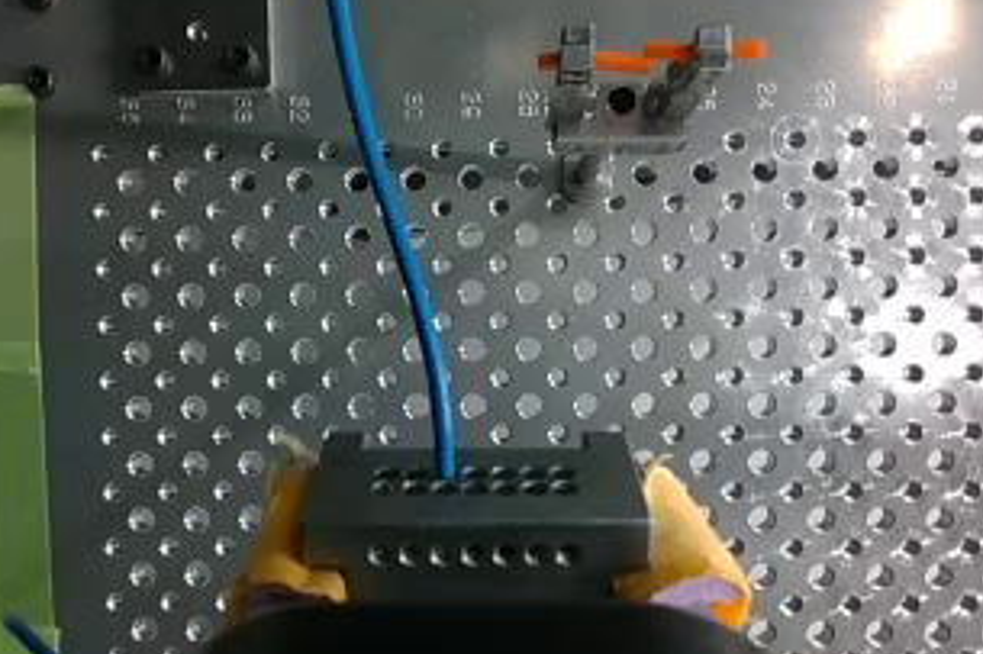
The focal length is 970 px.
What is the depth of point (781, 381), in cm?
33.6
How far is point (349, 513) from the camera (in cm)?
11.6
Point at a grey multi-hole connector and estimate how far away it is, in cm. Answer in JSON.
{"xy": [523, 529], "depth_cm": 11.3}
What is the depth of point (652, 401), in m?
0.342
